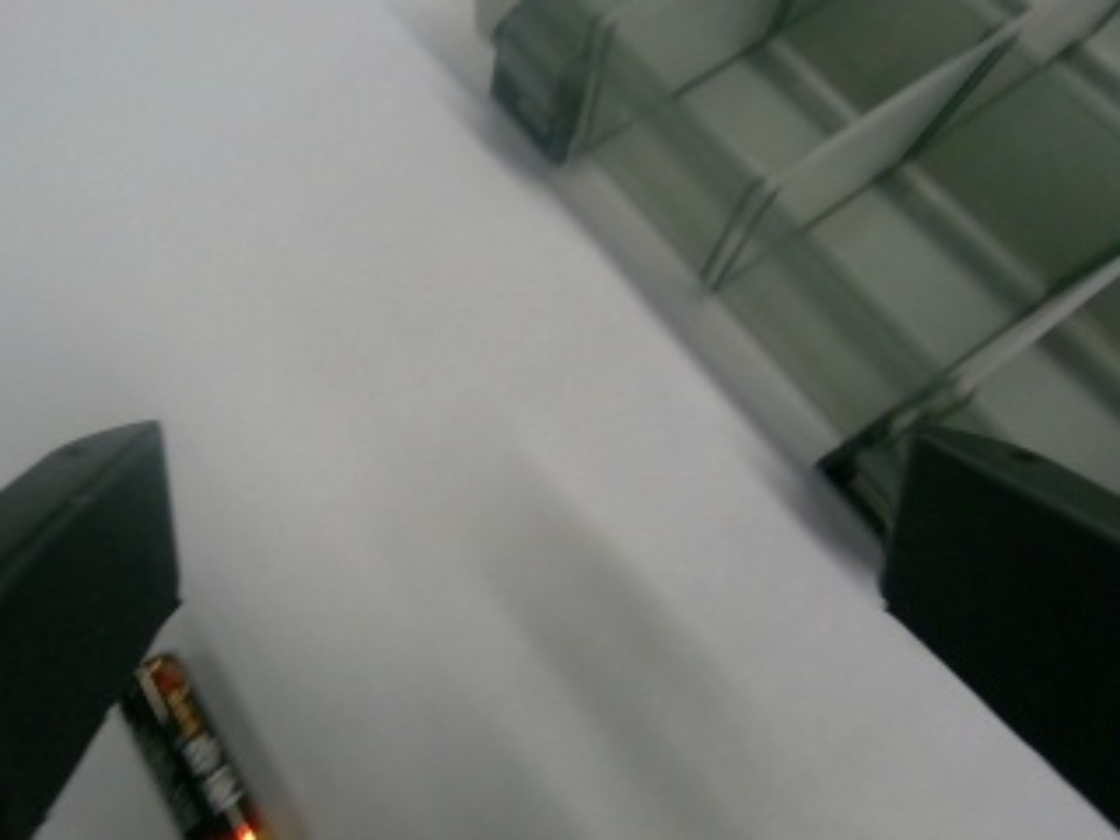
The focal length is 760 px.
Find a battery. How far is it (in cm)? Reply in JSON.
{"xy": [201, 750], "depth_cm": 14.5}
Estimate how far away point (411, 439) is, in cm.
17.1
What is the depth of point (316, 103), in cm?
20.0
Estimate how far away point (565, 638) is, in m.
0.157
